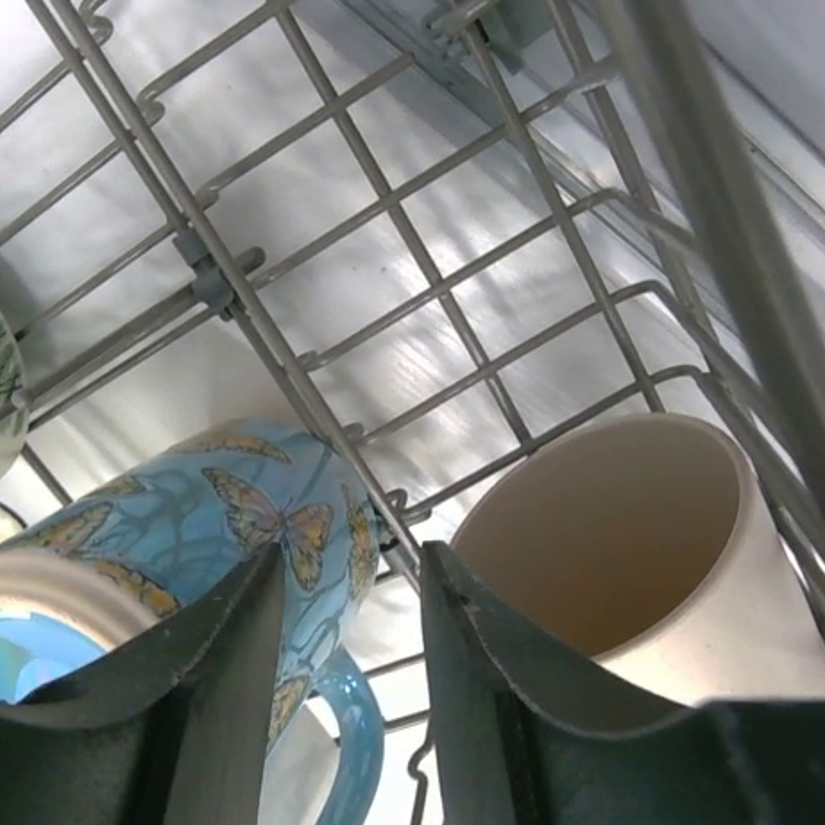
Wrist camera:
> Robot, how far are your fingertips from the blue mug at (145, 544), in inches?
2.0 inches
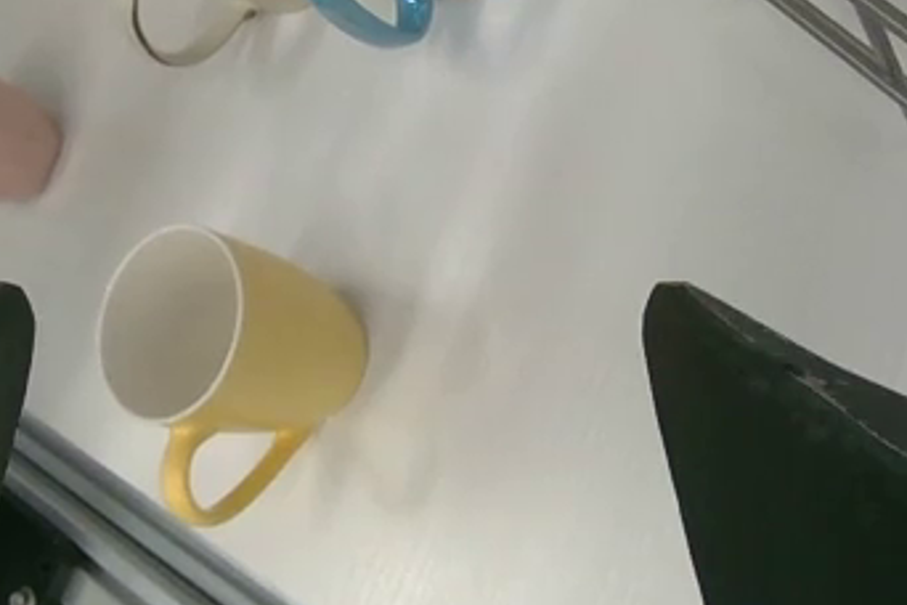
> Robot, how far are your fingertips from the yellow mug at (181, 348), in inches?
12.5 inches
